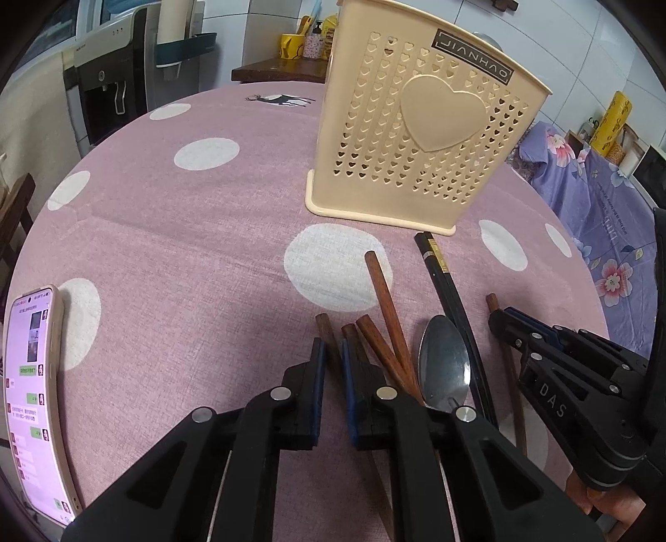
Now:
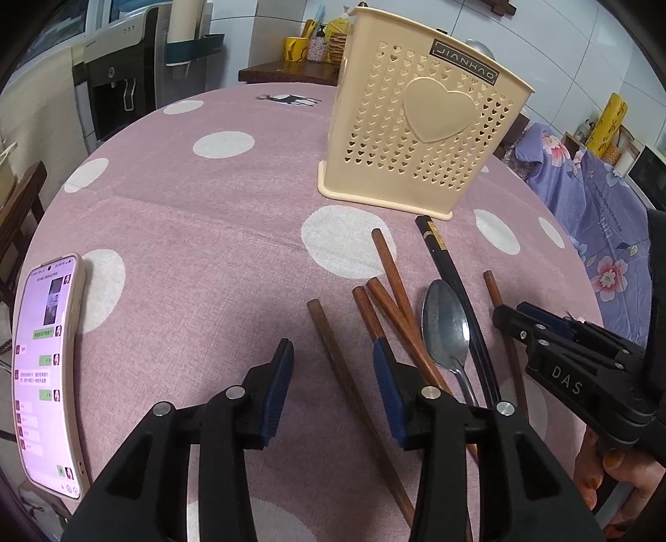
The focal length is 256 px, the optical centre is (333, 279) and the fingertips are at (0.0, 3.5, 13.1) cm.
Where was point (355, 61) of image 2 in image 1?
[343, 56]
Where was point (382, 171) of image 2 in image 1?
[377, 184]
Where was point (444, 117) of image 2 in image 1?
[449, 122]
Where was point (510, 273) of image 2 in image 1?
[516, 292]
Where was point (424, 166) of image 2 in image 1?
[426, 177]
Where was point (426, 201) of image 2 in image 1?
[427, 216]
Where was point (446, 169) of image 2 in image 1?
[450, 181]
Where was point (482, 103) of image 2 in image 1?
[493, 105]
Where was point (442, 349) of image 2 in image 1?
[439, 390]
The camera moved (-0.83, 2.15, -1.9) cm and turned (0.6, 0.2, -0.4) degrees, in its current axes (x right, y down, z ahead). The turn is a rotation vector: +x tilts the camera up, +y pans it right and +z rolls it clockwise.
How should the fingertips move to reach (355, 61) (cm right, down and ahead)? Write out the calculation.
In image 1: (343, 56)
Lens distortion: too large to triangulate
Depth ≈ 11.2 cm
Right of the camera ≈ 1.3 cm
Down from the camera ≈ -13.2 cm
From the fingertips = (right, down, depth) - fingertips = (1.3, -13.2, 11.2) - (0.0, 3.5, 13.1) = (1.3, -16.7, -1.9) cm
Between the fingers? no
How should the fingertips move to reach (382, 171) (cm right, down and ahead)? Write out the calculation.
In image 1: (377, 184)
Lens distortion: too large to triangulate
Depth ≈ 18.7 cm
Right of the camera ≈ 3.9 cm
Down from the camera ≈ -8.5 cm
From the fingertips = (right, down, depth) - fingertips = (3.9, -8.5, 18.7) - (0.0, 3.5, 13.1) = (3.9, -12.0, 5.6) cm
Between the fingers? no
